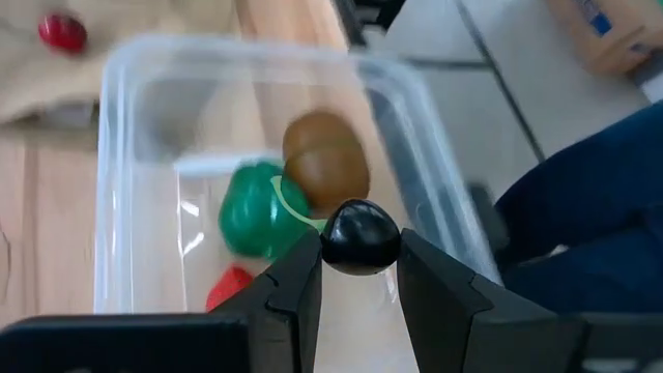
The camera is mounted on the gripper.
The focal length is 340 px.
Were the matte brown ball swapped with the tupperware, would the matte brown ball move toward the right side of the frame?
(a) no
(b) yes
Answer: a
Trimming the picture from its left side, which would disappear sooner: the tupperware or the glossy dark berry?
(a) the glossy dark berry
(b) the tupperware
Answer: b
If rows were numbered upward starting from the bottom edge, which of the matte brown ball or the glossy dark berry would be in a higher-numbered row?
(a) the matte brown ball
(b) the glossy dark berry
Answer: a
